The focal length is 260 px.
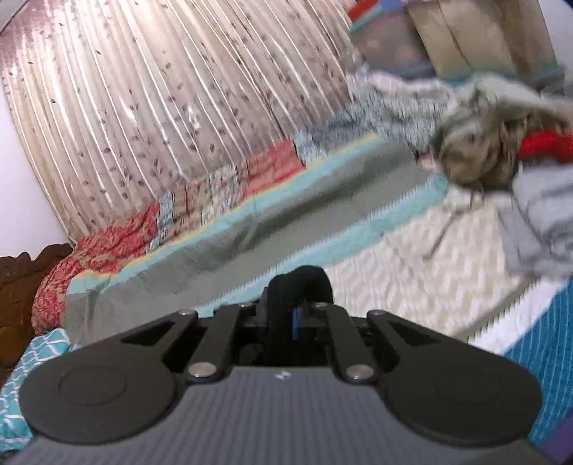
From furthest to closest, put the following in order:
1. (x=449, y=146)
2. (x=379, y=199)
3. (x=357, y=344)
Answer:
(x=379, y=199) → (x=449, y=146) → (x=357, y=344)

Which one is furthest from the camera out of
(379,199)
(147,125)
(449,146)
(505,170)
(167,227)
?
(147,125)

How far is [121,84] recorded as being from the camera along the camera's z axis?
1111 millimetres

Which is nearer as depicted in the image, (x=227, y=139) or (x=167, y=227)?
(x=167, y=227)

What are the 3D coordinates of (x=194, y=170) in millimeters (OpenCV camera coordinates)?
(-472, -322, 1365)

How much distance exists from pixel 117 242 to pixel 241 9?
52.08 inches

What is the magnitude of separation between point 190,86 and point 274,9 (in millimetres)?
619

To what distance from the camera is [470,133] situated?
0.363 m

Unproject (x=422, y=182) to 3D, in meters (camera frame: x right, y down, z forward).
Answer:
(0.326, -0.111, 0.559)

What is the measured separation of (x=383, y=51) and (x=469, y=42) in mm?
633

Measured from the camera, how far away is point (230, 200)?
2.785ft

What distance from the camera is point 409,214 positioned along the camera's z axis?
1.640 ft

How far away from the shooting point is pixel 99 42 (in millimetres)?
965

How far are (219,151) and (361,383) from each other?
4.699 ft

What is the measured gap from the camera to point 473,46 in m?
0.416

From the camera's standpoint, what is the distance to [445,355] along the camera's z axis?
0.055 meters

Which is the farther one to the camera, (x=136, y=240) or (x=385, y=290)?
(x=136, y=240)

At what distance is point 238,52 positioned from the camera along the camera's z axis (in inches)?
45.31

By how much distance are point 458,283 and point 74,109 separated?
1846 millimetres

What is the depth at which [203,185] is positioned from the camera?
112.0cm

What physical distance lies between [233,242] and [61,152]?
4.606 feet

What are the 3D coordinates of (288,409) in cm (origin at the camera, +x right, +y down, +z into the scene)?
(0.1, 3.6, 4.5)

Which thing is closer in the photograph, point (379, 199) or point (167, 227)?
point (379, 199)
